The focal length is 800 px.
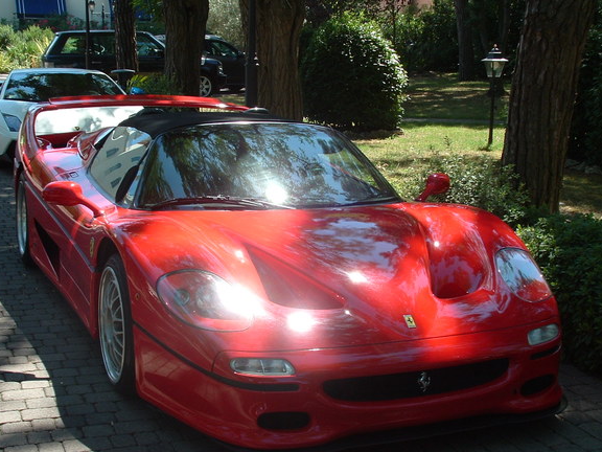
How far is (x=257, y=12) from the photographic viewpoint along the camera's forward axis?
1025cm

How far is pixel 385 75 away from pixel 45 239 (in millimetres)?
11749

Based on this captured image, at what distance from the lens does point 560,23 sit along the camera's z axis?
6617 mm

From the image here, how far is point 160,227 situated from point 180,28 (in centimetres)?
1090

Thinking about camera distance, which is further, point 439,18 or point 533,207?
point 439,18

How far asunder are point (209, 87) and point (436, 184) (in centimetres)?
1979

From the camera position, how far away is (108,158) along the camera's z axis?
5.26 m

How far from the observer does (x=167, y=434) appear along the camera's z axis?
3.70 meters

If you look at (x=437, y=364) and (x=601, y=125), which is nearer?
(x=437, y=364)

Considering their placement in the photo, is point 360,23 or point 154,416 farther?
point 360,23

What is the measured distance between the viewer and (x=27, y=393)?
4.11 m

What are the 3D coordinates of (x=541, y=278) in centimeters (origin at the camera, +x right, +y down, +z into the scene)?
(122, 27, 406)

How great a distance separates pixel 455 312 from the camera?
362 cm

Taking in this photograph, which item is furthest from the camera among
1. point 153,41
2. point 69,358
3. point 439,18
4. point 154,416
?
point 439,18

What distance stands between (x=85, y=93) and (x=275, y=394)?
9131 millimetres

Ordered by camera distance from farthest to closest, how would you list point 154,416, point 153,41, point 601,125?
point 153,41
point 601,125
point 154,416

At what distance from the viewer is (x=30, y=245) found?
616 cm

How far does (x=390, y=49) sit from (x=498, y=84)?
787cm

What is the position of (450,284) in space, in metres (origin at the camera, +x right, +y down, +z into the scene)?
(0.72, 0.28, 3.84)

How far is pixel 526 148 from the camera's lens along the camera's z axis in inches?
277

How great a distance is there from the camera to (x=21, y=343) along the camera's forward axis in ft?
16.0

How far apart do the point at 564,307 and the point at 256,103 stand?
21.7 ft

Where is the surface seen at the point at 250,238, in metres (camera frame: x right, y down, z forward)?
(-0.25, 0.06, 3.90)
